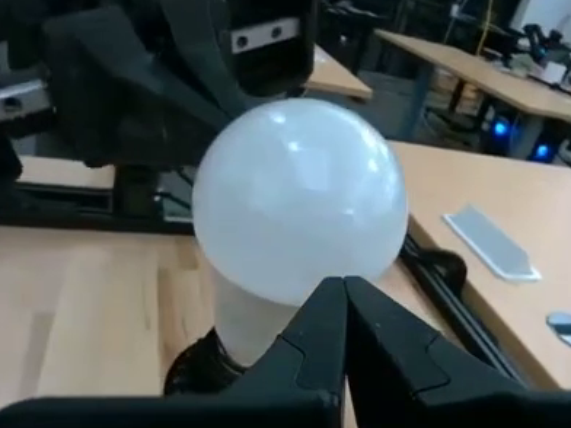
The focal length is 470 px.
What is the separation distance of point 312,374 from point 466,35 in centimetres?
416.7

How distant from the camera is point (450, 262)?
24.67 inches

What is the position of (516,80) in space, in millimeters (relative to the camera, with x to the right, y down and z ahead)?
(1456, -840, 2904)

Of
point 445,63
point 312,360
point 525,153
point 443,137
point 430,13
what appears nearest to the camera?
point 312,360

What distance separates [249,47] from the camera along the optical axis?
0.228m

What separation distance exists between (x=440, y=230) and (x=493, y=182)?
0.364 meters

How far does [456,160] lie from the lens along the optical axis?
44.06 inches

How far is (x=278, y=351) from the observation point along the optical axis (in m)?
0.069

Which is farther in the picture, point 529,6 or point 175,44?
point 529,6

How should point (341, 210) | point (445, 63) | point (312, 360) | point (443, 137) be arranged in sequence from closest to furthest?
point (312, 360) → point (341, 210) → point (445, 63) → point (443, 137)

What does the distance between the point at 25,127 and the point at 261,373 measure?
0.165 meters

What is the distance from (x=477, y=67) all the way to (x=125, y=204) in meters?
3.023

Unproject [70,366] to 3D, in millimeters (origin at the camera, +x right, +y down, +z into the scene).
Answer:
(-175, 125, 394)

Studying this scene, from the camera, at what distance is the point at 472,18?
145.41 inches

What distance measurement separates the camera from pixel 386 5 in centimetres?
439.2

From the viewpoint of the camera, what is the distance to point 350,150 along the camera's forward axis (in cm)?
11.2

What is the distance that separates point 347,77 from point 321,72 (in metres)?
0.102

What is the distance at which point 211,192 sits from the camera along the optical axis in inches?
4.41

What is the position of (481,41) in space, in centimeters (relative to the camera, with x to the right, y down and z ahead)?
(152.2, -133.9, 359.1)

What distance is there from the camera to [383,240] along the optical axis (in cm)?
11.5

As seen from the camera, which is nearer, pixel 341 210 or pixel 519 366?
pixel 341 210

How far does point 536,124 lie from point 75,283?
8.771 feet
